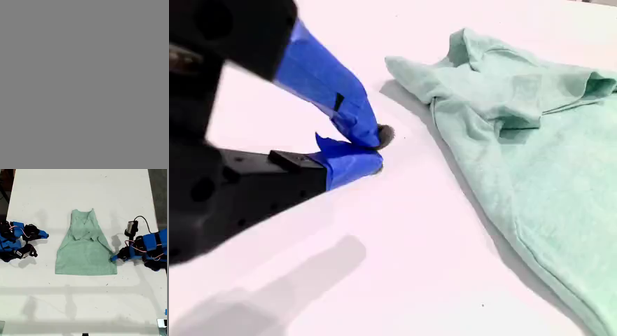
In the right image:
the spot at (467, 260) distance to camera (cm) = 15.2
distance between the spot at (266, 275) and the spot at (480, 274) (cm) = 10.1
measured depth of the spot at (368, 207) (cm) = 17.6
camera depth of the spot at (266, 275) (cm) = 14.4
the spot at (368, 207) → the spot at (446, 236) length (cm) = 4.9
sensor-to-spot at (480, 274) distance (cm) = 14.7
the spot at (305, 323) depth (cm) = 12.8
